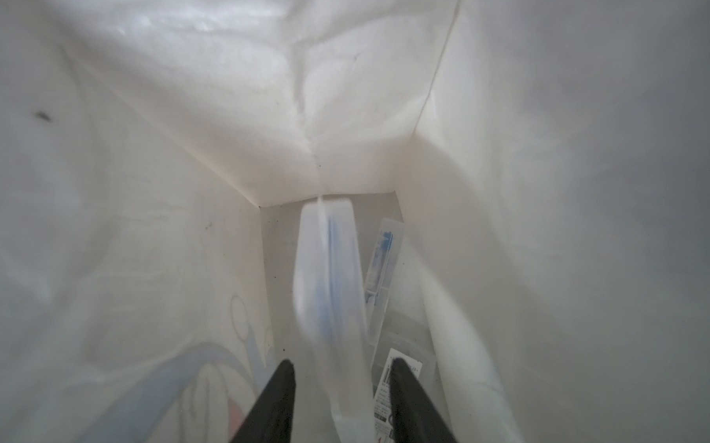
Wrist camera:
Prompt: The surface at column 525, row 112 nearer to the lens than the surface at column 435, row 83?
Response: Yep

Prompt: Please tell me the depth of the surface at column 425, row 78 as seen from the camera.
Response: 102 mm

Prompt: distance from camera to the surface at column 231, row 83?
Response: 80 mm

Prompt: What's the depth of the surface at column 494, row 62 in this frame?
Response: 74 mm

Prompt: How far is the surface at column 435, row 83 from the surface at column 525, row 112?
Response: 46 mm

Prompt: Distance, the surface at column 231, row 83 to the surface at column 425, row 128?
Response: 85 mm

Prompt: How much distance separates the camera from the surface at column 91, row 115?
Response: 59 mm

